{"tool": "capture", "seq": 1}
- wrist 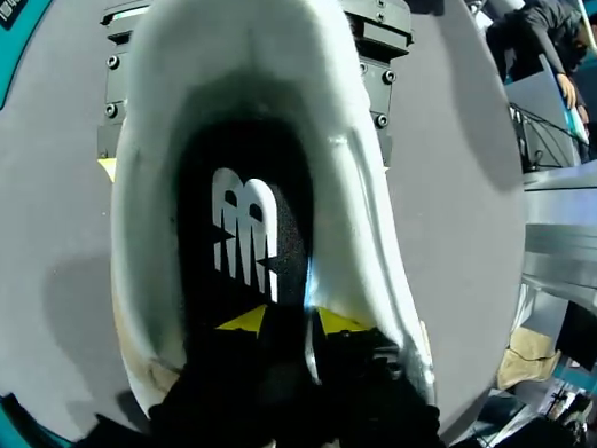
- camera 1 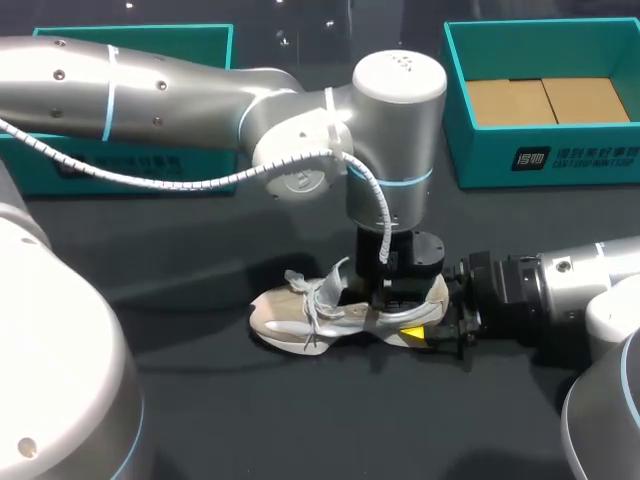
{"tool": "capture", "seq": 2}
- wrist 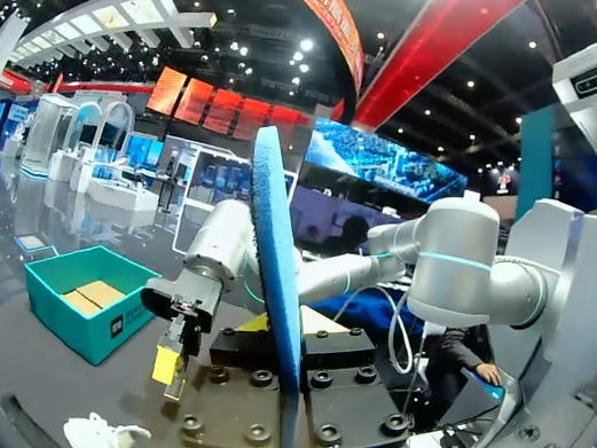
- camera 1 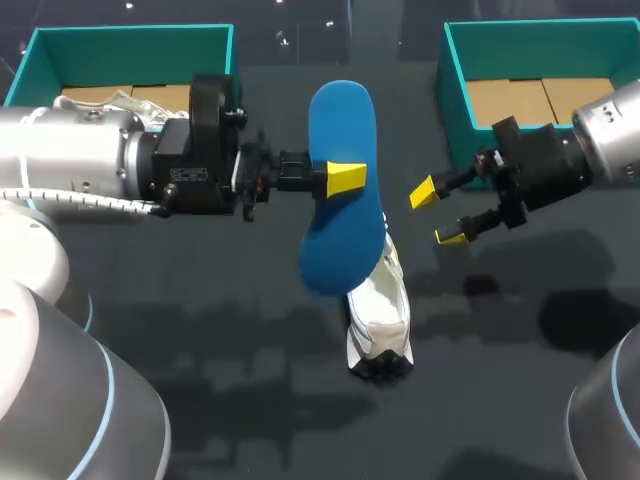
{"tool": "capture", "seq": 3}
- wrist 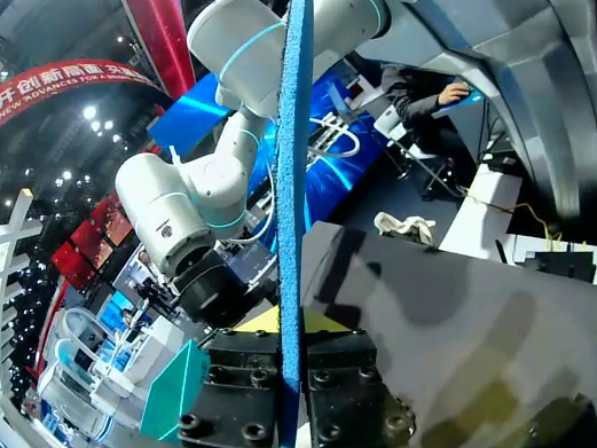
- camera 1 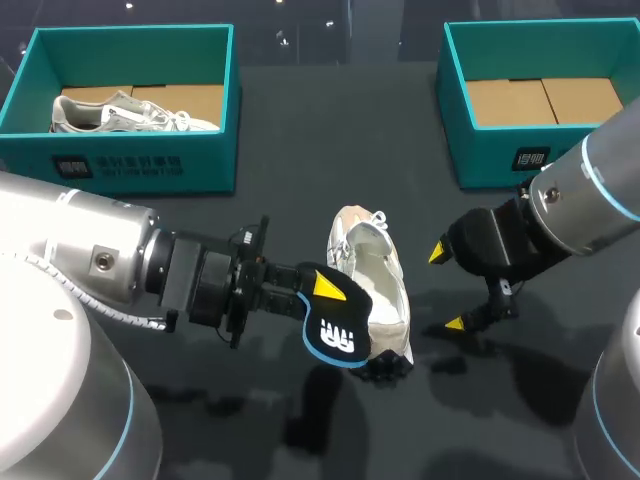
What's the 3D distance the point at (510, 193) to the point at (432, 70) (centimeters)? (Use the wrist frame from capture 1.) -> 16.8 centimeters
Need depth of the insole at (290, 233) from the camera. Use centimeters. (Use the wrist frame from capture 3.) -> 7.4 centimeters
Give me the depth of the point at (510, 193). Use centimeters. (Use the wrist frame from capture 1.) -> 20.3 centimeters
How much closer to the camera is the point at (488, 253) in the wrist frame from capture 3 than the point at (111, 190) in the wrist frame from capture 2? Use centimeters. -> 345.0 centimeters
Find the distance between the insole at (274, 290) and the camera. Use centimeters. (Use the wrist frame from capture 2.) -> 6.8 centimeters
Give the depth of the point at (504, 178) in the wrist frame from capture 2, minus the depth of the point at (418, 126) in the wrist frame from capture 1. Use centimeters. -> 502.5 centimeters
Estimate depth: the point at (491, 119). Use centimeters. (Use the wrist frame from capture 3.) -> 65.1 centimeters
